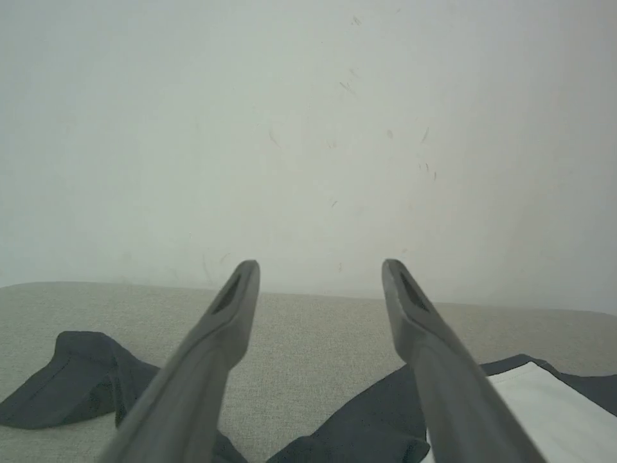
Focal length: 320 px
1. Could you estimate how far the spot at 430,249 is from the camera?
Approximately 62 cm.
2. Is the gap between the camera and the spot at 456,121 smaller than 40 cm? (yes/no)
No.
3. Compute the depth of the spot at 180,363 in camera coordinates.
Approximately 7 cm.
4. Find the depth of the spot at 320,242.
Approximately 61 cm.
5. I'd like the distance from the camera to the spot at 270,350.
Approximately 35 cm.
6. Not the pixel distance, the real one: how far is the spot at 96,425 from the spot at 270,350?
Approximately 16 cm.
